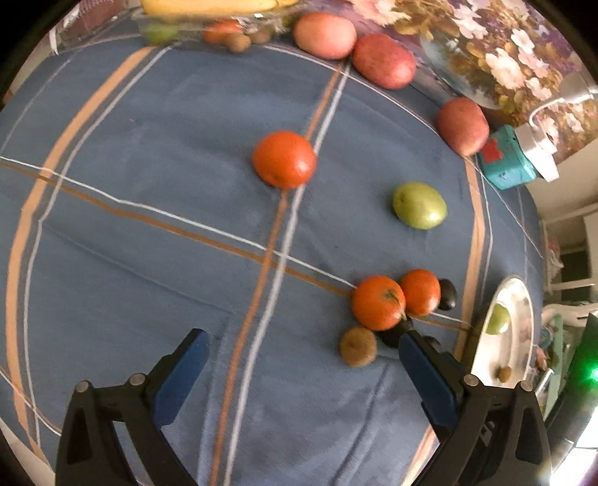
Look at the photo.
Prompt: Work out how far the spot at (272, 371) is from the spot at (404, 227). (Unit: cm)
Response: Somewhere around 15.1 cm.

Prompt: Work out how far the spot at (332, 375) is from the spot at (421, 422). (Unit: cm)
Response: Somewhere around 12.8 cm.

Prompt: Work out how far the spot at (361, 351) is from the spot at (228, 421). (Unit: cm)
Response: Somewhere around 10.0 cm.

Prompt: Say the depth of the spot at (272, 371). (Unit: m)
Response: Looks like 0.134 m.

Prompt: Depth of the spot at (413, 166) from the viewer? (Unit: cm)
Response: Maybe 19.0 cm.

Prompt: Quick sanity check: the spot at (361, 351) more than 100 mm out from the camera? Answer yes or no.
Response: Yes.

